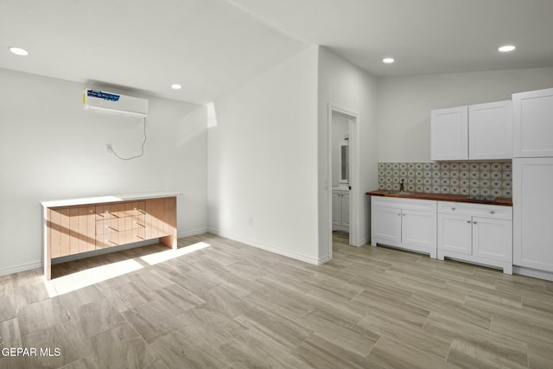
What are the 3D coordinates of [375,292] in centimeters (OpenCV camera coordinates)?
(101, 110, 280)

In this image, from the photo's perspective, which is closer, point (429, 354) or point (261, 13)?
point (429, 354)

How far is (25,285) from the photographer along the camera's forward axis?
3074 mm

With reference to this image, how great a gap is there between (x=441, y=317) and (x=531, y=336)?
59cm

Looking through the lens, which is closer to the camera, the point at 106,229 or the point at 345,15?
the point at 345,15

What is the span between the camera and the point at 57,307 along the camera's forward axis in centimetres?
259

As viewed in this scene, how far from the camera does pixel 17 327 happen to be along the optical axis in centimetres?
225

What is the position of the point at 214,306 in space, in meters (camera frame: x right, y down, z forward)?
(-0.58, 1.15, 2.58)

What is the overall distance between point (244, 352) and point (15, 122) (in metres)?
3.94

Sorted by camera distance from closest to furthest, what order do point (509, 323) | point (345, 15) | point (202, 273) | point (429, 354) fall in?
point (429, 354)
point (509, 323)
point (345, 15)
point (202, 273)

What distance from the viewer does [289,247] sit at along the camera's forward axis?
3.91 metres

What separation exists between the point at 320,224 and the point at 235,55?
2426mm

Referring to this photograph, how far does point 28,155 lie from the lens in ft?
11.7

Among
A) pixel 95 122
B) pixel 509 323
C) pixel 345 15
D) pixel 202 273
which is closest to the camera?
pixel 509 323

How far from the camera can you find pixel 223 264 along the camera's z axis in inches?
144

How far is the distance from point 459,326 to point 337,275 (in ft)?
4.18

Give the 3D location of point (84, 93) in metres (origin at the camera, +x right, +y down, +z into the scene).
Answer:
(-2.72, -1.29, 3.88)

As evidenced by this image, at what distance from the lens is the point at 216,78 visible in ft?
13.7

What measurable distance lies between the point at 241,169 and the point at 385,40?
9.19 ft

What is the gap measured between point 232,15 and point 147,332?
290 cm

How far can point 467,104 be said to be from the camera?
4.04 m

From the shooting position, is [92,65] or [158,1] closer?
[158,1]

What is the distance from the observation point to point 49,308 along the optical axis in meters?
2.56
